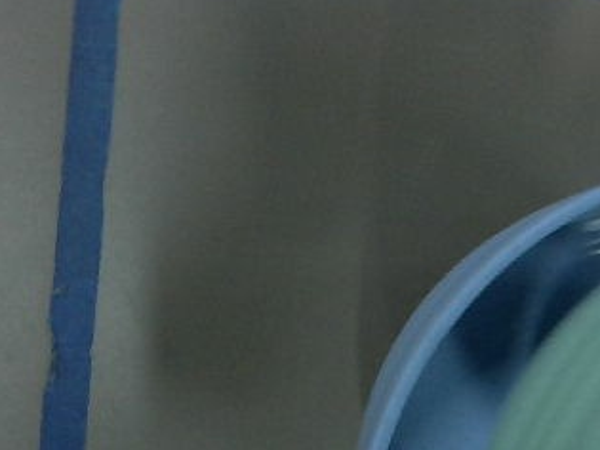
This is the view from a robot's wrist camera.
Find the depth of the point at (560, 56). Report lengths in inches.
9.2 in
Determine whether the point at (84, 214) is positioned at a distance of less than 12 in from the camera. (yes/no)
yes
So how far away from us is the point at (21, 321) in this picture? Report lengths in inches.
8.6 in
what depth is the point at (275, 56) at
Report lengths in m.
0.222 m
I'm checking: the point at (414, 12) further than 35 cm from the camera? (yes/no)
no
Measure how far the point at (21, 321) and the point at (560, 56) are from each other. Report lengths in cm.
15.1 cm
